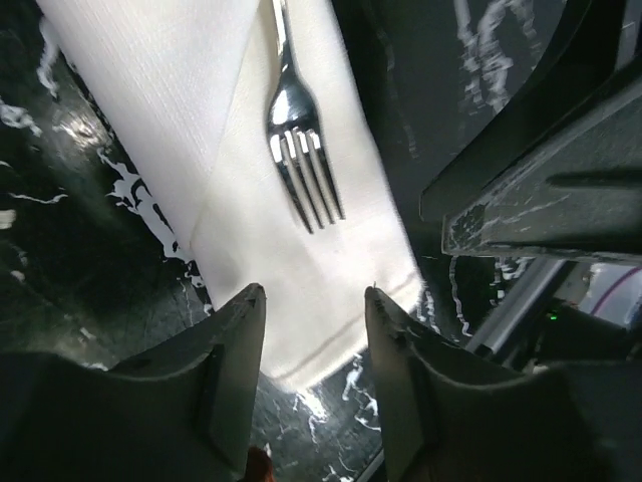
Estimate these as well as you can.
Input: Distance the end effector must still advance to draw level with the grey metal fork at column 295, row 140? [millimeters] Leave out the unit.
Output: 45
